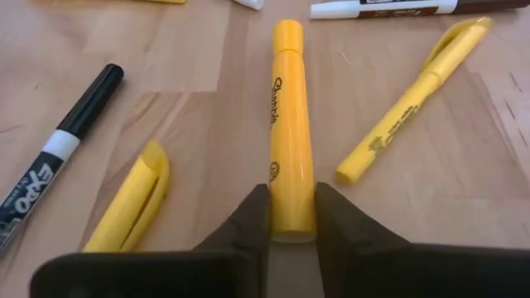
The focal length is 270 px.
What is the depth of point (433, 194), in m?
0.112
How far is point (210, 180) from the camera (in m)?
0.120
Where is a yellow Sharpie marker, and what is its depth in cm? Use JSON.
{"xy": [291, 124], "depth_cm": 11.4}
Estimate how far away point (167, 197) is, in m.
0.117
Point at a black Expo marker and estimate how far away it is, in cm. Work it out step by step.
Pixel: (58, 157)
Edge pixels: (43, 147), (64, 161)
Apparent size = sqrt((64 - 43)**2 + (161 - 147)**2) = 25 px
Actual size ~ 1.1 cm
Depth = focal length * actual size / apparent size = 270 * 1.1 / 25 = 11.9 cm
